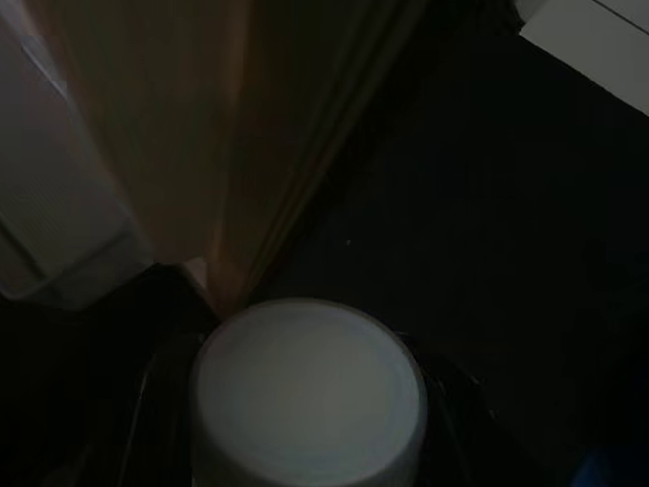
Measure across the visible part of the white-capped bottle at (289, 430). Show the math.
True size ≈ 3.1 cm
Edges: (193, 430), (425, 430)
Size in the image = 425 - 193 = 232 px
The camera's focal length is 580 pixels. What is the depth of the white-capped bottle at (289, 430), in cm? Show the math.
Distance = focal length · true size / size in the image = 580 · 3.1 / 232 = 7.8 cm
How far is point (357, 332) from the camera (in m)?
0.09
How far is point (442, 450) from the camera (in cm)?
7.6
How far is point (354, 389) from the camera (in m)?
0.08
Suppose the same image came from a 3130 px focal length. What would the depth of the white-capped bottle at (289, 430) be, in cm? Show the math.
Distance = focal length · true size / size in the image = 3130 · 3.1 / 232 = 41.8 cm
